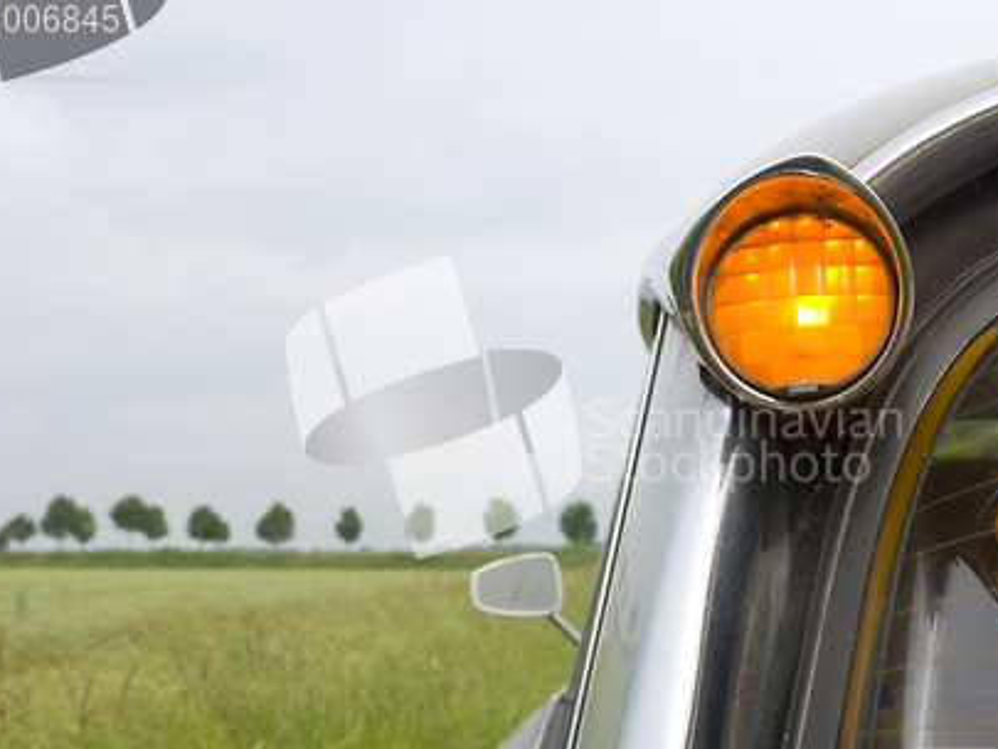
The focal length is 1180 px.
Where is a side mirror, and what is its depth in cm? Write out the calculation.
Position in the image: (521, 590)
Edge pixels: (471, 575), (560, 599)
Apparent size = sqrt((560 - 471)^2 + (599 - 575)^2) = 92 px
True size ≈ 13.0 cm
Depth = focal length * true size / apparent size = 1180 * 13.0 / 92 = 166.7 cm
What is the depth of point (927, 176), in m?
0.86
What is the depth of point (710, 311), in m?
0.81
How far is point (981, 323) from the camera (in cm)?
86.0
